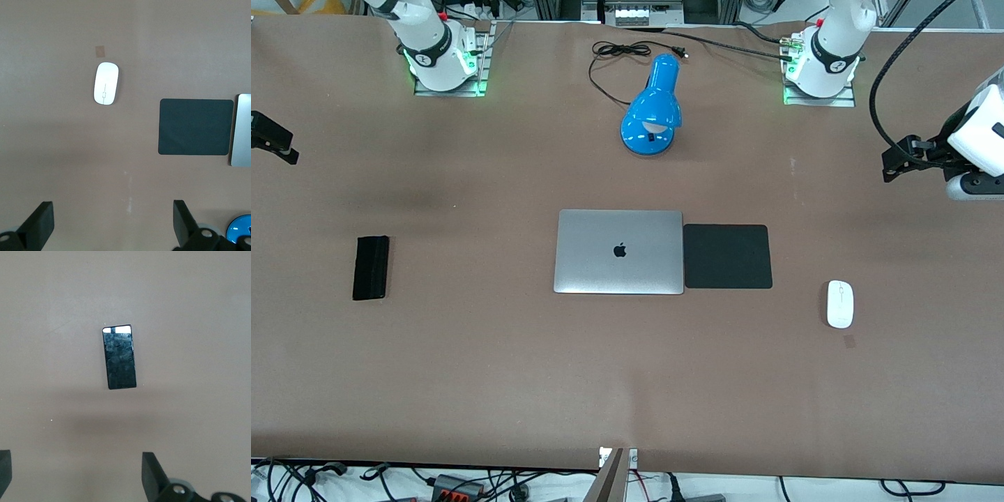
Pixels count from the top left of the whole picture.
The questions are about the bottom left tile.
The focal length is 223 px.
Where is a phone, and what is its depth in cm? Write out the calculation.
Pixel: (119, 357)
Opposite edges: (116, 325), (123, 388)
Span in the image = √((123 − 116)² + (388 − 325)²) = 63 px
Physical span ≈ 15.7 cm
Depth = focal length × physical span / span in the image = 223 × 15.7 / 63 = 55.6 cm
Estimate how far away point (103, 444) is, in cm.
59.1
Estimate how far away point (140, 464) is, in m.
0.595
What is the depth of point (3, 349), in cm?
56.4
